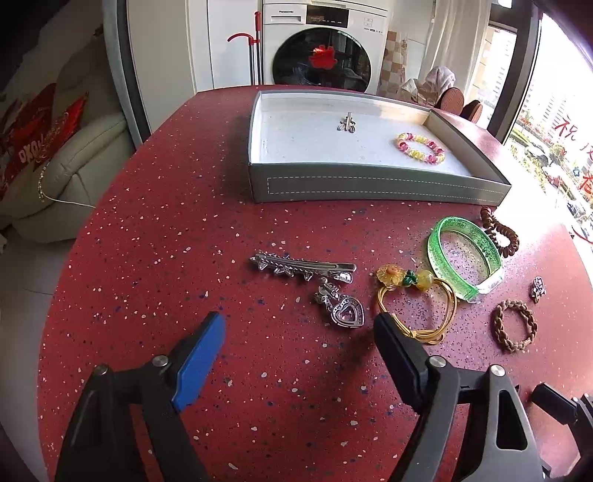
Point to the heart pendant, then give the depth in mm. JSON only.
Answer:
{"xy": [346, 313], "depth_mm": 126}

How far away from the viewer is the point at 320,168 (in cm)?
15.5

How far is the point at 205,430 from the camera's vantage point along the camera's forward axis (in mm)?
86

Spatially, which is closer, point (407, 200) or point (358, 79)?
point (407, 200)

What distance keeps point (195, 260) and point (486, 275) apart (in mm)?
231

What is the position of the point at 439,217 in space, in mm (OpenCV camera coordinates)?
(129, -33, 181)

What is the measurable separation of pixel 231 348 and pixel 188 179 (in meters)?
0.17

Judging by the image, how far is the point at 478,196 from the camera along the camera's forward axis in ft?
0.61

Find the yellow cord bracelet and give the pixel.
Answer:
(426, 307)

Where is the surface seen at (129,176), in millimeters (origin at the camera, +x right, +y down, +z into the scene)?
(-206, -93, 209)

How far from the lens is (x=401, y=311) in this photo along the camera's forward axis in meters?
0.13

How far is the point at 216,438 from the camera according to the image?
85 millimetres

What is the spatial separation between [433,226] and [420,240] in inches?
1.02

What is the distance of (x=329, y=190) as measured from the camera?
0.17 metres

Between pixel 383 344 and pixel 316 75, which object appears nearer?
pixel 383 344

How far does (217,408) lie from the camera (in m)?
0.10

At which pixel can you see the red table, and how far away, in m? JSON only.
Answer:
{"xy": [155, 230], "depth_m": 0.162}

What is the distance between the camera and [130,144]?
2.661 feet

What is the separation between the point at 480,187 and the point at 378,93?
4.025ft

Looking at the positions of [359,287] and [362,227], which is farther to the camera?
[362,227]
